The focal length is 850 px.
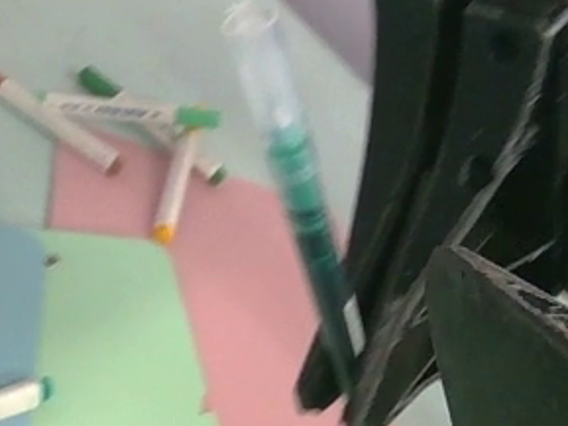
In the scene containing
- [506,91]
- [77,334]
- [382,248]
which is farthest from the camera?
[77,334]

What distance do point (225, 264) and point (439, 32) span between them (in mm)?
323

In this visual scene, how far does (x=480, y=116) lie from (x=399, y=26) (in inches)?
1.25

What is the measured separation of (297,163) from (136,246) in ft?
1.006

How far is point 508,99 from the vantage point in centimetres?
21.0

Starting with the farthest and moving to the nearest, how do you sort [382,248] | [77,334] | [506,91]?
[77,334] > [382,248] > [506,91]

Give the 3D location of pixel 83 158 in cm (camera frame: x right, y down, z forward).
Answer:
(-12.6, -3.5, 51.9)

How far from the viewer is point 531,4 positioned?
204 millimetres

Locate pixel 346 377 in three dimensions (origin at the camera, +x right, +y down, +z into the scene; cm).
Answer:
(1.6, 4.4, 23.4)

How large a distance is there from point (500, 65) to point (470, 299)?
95 mm

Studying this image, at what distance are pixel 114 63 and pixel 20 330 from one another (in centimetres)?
26.6

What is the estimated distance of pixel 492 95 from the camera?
0.213m

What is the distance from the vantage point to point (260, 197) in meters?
0.592

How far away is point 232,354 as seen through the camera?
474mm

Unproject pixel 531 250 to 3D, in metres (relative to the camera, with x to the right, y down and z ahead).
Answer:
(0.069, 0.010, 0.249)

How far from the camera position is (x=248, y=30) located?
0.168 meters

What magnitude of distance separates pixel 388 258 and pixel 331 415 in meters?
0.271

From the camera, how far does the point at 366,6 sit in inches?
32.73

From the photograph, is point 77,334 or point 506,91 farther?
point 77,334

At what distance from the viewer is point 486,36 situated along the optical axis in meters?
0.209

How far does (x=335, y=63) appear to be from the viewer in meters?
0.801
